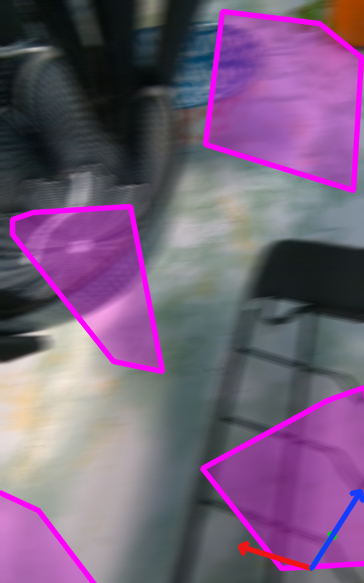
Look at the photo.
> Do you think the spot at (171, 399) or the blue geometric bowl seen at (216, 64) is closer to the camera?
the spot at (171, 399)
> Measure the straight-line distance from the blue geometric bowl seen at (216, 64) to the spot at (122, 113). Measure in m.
0.21 metres
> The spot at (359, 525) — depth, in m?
0.13 metres
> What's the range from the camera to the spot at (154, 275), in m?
0.21 metres
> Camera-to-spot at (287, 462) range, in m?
0.14 metres
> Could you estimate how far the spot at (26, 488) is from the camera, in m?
0.15 metres
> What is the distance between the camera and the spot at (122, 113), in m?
0.11 metres
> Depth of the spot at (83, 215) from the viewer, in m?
0.14 metres
